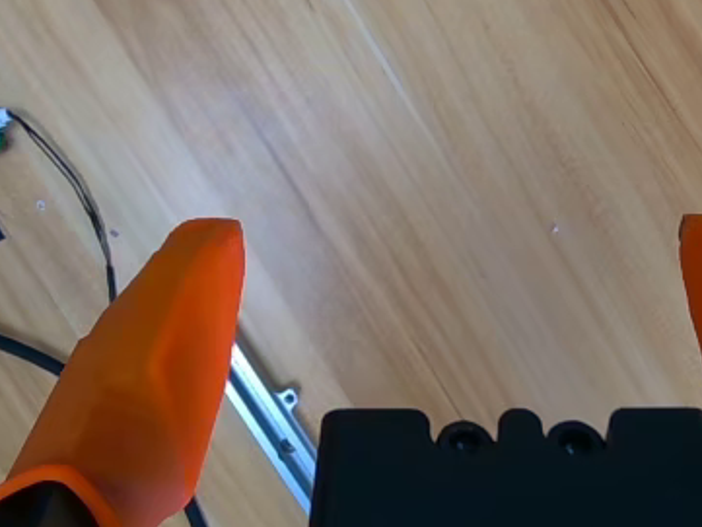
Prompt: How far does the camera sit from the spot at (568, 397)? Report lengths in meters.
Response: About 0.340 m.

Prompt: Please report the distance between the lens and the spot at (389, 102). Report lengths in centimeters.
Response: About 32.4 cm.

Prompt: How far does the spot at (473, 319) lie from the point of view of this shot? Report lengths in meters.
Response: About 0.336 m.

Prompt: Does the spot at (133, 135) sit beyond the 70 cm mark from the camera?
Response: No.

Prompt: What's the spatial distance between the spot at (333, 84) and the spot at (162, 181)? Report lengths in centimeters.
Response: About 8.3 cm.

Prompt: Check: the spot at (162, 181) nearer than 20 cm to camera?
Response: No.

